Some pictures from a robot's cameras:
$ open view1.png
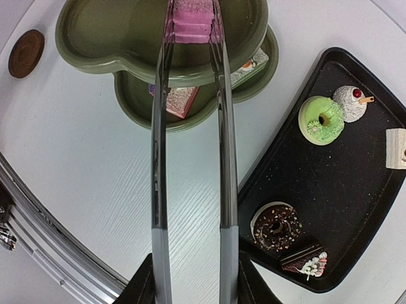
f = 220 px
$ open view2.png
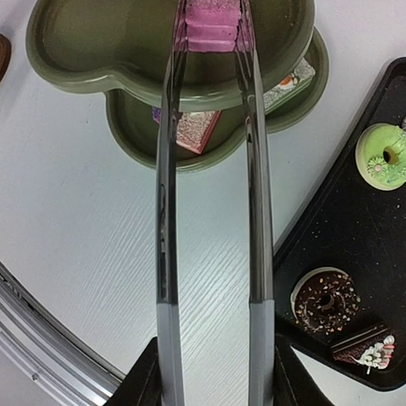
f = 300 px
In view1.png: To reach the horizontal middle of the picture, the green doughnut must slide left.
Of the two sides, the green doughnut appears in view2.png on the right.
